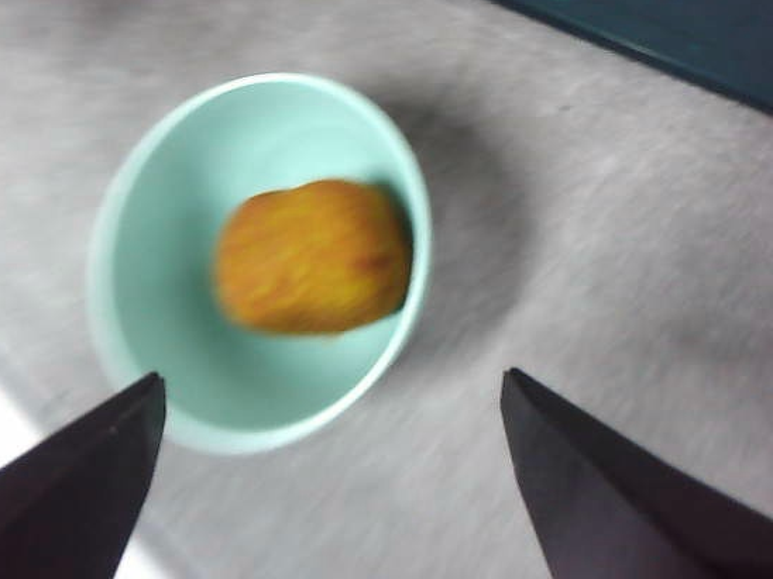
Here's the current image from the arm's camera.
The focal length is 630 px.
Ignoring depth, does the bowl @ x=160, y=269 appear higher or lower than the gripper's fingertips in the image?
Higher.
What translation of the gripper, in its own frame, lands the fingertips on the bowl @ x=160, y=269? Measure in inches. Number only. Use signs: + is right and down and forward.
(-2.6, 0.9, 4.4)
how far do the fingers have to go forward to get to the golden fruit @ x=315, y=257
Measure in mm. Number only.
86
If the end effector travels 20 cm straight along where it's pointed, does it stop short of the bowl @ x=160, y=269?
Nope.
